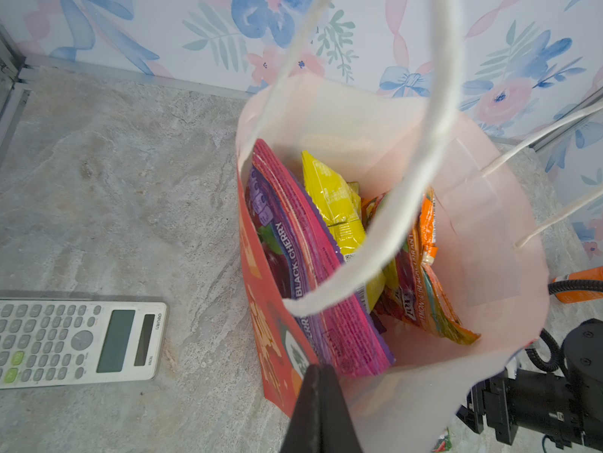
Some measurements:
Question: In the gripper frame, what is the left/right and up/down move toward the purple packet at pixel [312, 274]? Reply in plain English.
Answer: 0.2 inches to the left and 0.4 inches up to line up with the purple packet at pixel [312, 274].

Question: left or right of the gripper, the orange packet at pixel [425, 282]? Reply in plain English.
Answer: Looks like right.

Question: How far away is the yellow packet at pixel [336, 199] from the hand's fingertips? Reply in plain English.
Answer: 4.5 inches.

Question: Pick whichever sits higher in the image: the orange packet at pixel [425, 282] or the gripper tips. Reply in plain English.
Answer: The orange packet at pixel [425, 282] is higher in the image.

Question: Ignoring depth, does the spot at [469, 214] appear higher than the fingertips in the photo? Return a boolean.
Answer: True.

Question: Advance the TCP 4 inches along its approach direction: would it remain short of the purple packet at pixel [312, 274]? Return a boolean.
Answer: False

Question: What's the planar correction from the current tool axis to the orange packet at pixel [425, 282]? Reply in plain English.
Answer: The sideways and vertical offset from the gripper's axis to the orange packet at pixel [425, 282] is 3.1 inches to the right and 1.1 inches down.

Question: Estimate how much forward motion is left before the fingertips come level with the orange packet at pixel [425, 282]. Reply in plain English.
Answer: Something like 3.6 inches.

